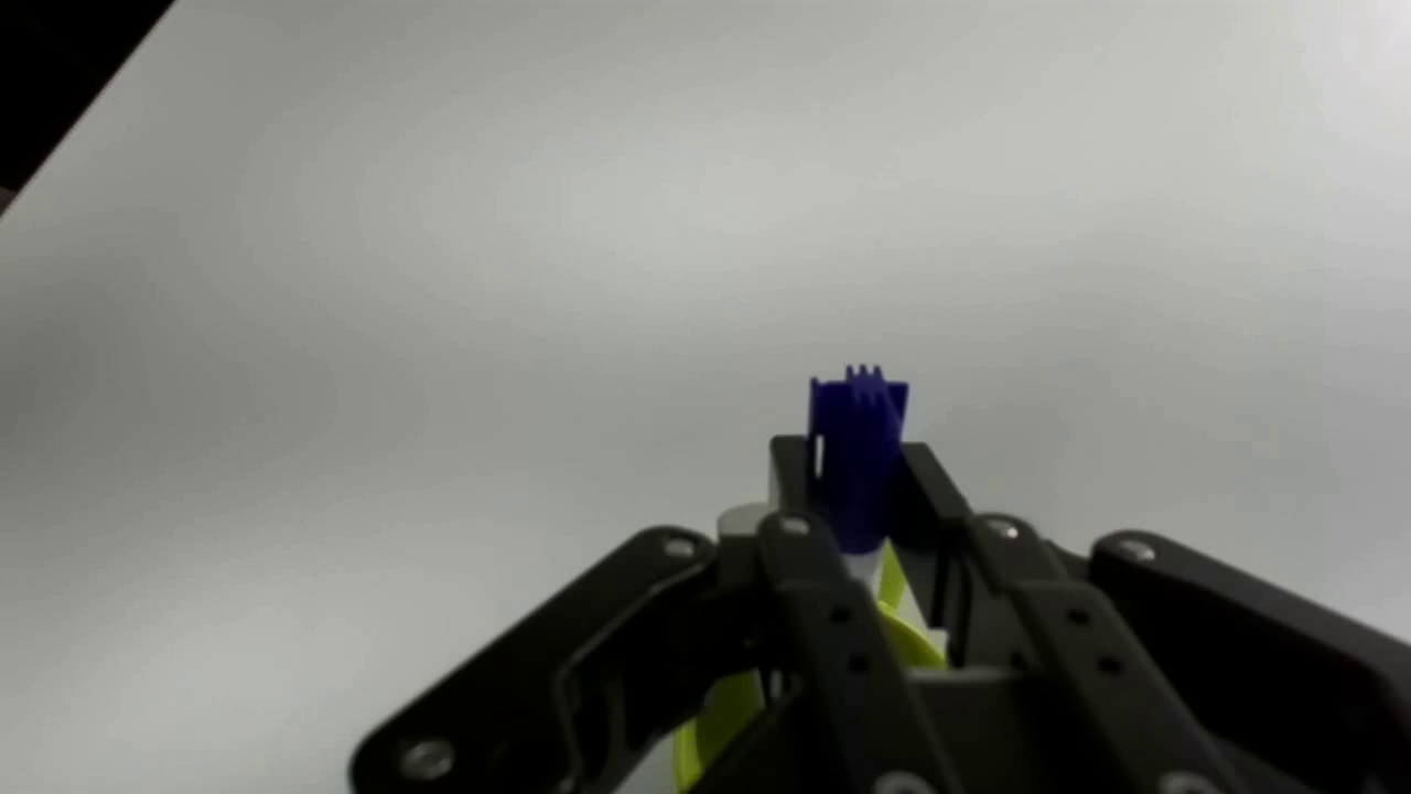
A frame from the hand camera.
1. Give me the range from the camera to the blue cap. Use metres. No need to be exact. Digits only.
0.16
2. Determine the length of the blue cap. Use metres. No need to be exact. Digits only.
0.04
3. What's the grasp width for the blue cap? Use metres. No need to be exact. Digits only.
0.02
